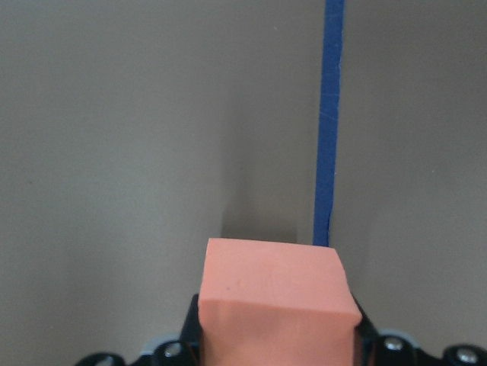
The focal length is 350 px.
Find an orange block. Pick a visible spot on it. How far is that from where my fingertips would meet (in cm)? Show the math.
Where the fingertips would meet: at (271, 312), depth ≈ 16.0 cm
Orange block: at (278, 306), depth ≈ 12.9 cm
Forward = object depth - fingertip depth = 12.9 - 16.0 = -3.1 cm
Right of the fingertips ≈ 0.0 cm
Down from the fingertips ≈ -1.3 cm
Total distance = sqrt(forward^2 + right^2 + down^2) = sqrt((-3.1)^2 + 0.0^2 + (-1.3)^2) = 3.4 cm
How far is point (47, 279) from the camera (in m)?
0.195
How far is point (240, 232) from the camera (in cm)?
19.1
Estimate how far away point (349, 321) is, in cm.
12.9
